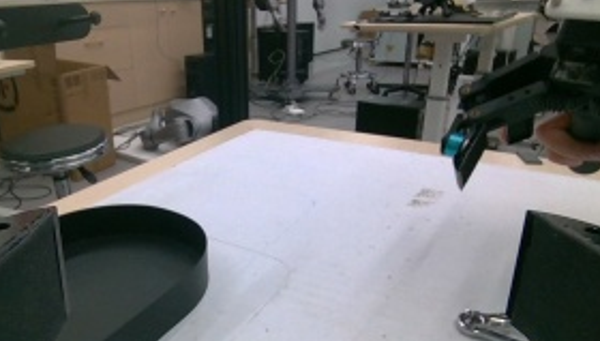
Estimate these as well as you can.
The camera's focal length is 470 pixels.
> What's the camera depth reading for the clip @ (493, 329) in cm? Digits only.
30.0
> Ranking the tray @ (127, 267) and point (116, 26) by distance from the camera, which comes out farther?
point (116, 26)
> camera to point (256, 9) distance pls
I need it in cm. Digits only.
378.3
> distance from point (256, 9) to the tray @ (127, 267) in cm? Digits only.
369.4
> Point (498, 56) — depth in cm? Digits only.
346.6
